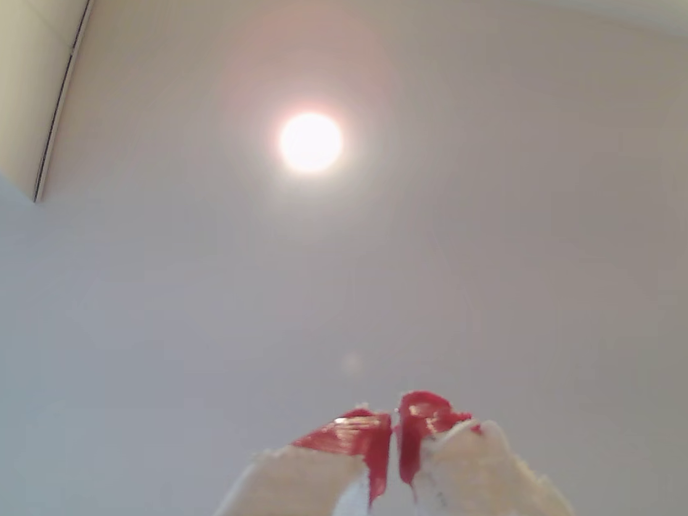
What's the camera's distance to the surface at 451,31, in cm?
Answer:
92.2 centimetres
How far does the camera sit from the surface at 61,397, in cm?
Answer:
84.0 centimetres
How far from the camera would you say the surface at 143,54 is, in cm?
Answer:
91.0 centimetres
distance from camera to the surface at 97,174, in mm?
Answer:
885 millimetres
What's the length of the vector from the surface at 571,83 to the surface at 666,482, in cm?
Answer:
52.3 centimetres
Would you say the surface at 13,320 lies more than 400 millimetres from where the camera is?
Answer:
yes
